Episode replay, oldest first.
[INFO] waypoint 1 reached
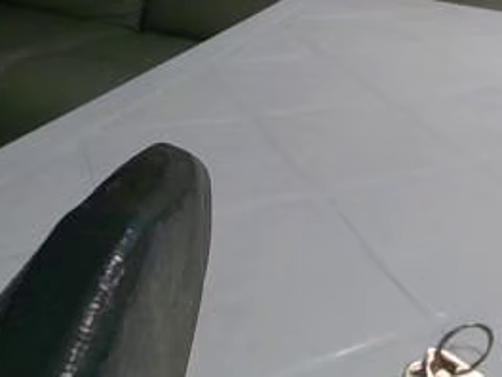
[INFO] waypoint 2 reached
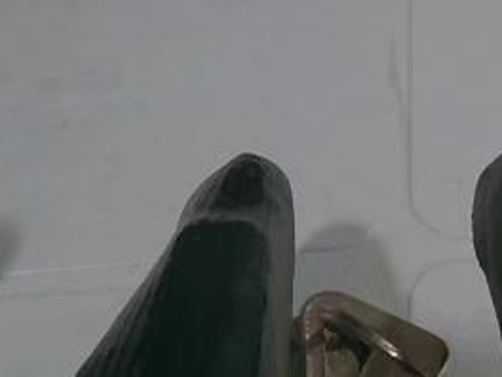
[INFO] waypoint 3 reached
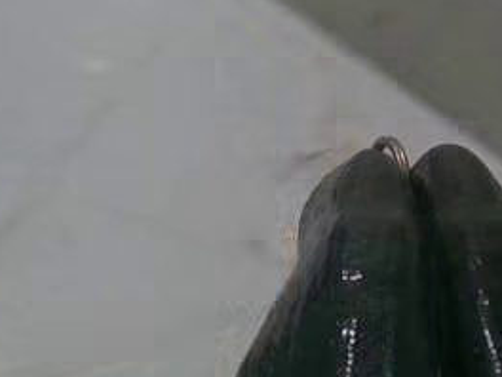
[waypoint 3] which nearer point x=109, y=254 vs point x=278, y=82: Point x=109, y=254.
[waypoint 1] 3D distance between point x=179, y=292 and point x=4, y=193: 11.4 in.
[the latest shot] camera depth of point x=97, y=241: 11.1 in.
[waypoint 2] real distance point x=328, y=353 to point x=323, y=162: 1.7 in.
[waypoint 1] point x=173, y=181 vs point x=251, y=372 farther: Point x=251, y=372.
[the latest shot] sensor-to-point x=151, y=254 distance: 11.0 in.
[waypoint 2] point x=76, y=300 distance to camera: 5.3 in.
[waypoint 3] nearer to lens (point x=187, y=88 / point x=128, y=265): Point x=128, y=265.
